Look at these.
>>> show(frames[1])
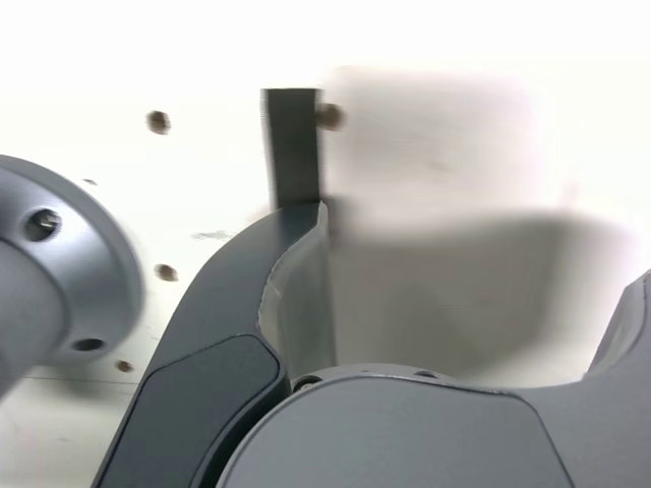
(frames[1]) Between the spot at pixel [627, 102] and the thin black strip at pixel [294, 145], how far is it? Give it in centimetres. 11.1 centimetres
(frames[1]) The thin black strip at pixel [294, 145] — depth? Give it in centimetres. 14.4 centimetres
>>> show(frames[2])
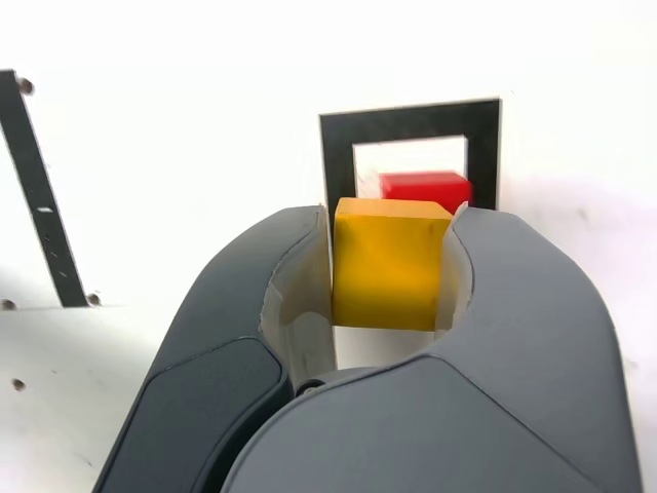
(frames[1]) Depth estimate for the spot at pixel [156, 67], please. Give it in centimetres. 13.6 centimetres
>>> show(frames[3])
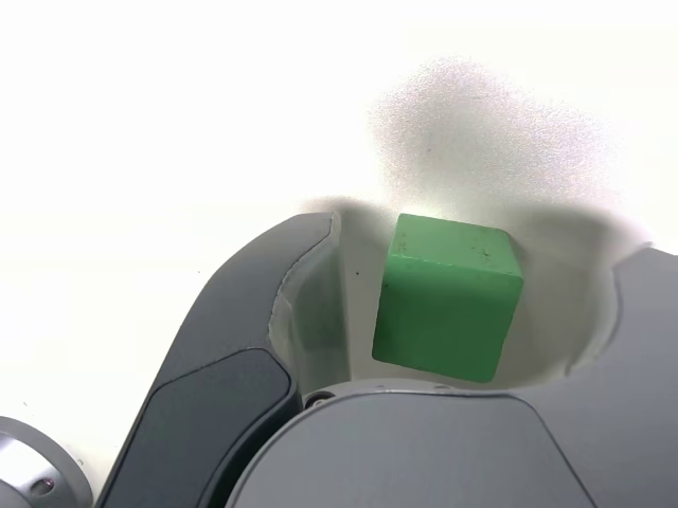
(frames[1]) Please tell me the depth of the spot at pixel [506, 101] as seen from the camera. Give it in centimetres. 13.1 centimetres
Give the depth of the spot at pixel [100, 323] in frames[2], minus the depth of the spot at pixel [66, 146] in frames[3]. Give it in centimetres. 9.4 centimetres
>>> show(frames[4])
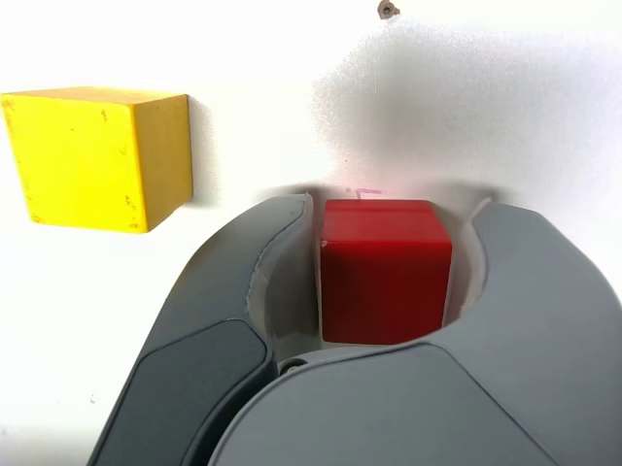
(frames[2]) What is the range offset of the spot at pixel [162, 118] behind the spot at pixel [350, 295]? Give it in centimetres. 10.5 centimetres
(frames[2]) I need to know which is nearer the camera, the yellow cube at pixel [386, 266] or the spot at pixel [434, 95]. the yellow cube at pixel [386, 266]
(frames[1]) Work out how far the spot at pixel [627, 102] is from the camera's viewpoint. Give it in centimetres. 12.8 centimetres
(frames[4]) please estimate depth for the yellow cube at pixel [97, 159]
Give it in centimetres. 11.3 centimetres
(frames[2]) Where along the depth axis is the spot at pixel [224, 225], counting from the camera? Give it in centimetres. 24.6 centimetres
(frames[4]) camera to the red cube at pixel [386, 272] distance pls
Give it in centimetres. 11.7 centimetres
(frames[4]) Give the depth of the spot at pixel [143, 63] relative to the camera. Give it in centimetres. 13.8 centimetres
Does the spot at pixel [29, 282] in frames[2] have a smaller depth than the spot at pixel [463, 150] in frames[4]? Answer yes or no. no
